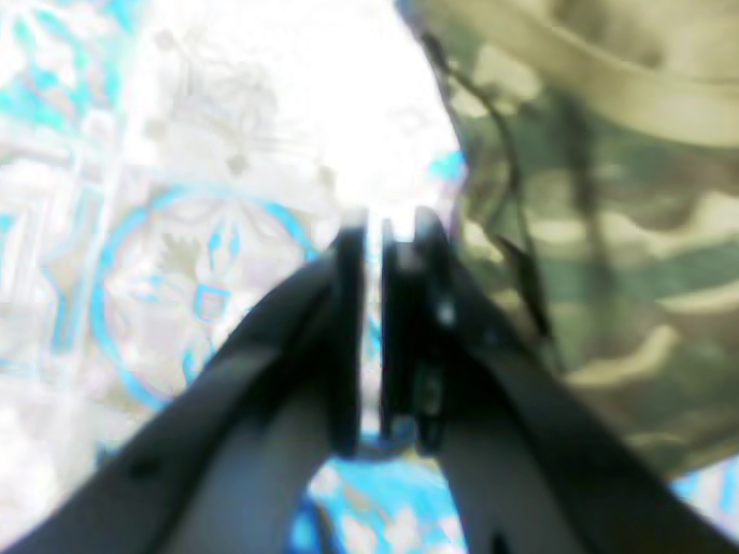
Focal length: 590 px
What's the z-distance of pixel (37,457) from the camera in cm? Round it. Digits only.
21

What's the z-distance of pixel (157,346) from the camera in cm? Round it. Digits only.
21

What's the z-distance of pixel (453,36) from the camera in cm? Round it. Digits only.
21

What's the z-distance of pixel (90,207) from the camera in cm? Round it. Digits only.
21

